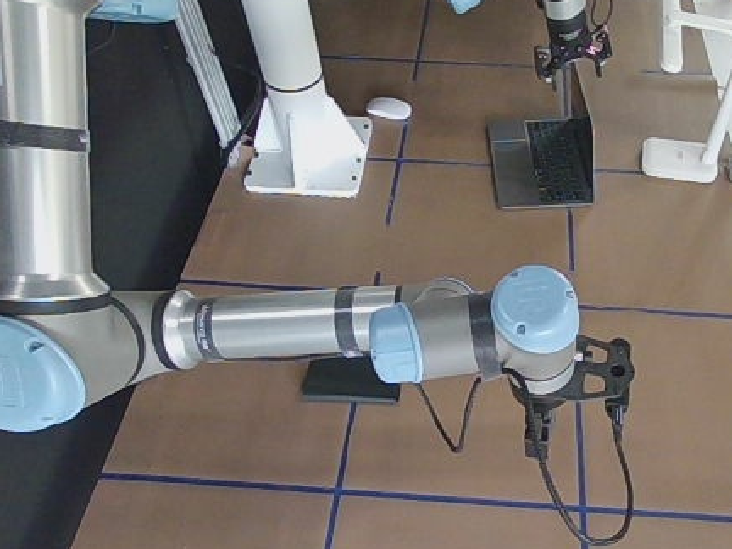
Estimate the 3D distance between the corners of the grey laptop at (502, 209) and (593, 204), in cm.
20.4
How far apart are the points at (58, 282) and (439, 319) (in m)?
0.356
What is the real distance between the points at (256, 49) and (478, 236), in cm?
57.9
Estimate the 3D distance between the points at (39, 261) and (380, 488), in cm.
61.3
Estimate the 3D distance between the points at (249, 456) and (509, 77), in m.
1.186
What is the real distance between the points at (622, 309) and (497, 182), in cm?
43.0
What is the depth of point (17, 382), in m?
0.566
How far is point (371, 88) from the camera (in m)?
1.637
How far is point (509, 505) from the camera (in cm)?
101.3
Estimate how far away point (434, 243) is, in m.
1.333
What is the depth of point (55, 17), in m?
0.546
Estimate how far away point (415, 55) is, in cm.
172.9
